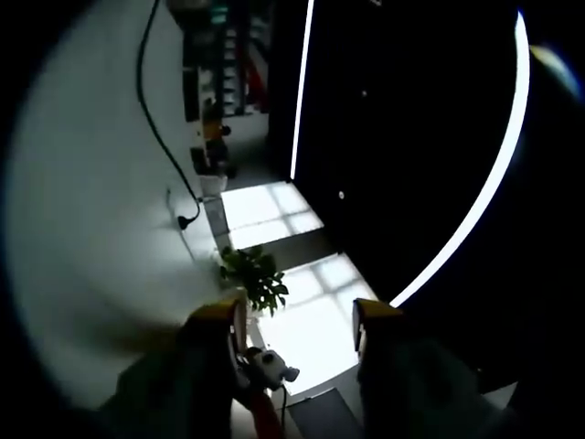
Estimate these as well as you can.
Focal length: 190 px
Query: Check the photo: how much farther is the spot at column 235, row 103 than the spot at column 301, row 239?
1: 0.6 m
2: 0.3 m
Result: 1
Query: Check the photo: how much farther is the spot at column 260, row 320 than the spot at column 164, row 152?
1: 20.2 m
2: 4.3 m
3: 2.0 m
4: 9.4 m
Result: 3
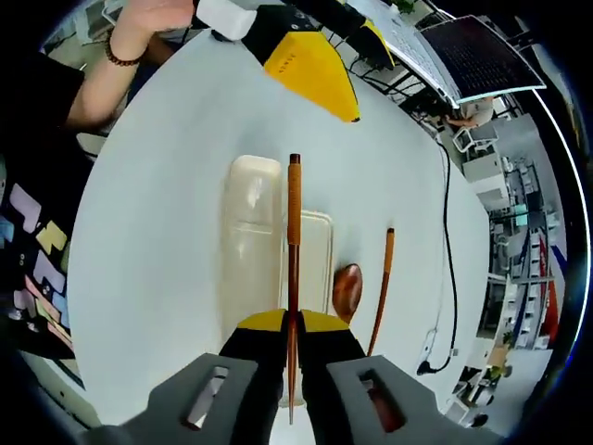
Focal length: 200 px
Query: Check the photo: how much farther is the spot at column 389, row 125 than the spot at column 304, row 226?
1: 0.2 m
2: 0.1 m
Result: 2
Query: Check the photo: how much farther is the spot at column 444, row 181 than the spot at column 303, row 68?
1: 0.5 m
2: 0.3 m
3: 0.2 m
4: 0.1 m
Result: 2
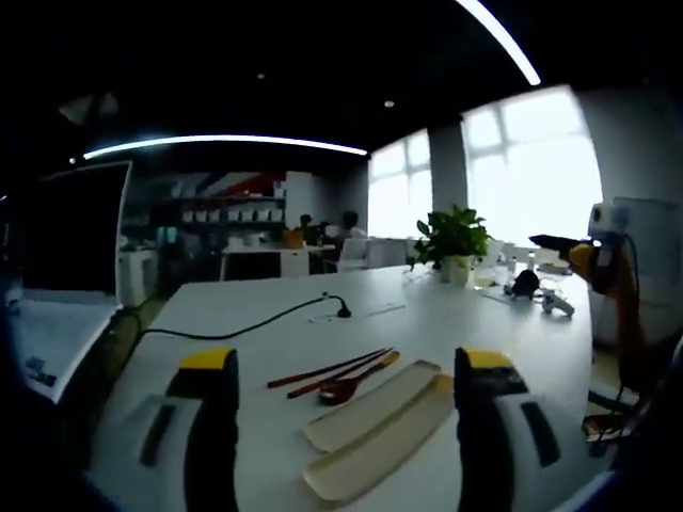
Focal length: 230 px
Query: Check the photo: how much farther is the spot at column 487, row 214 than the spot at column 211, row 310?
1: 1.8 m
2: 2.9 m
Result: 1
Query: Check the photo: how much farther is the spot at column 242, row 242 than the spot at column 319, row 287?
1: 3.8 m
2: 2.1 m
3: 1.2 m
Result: 2
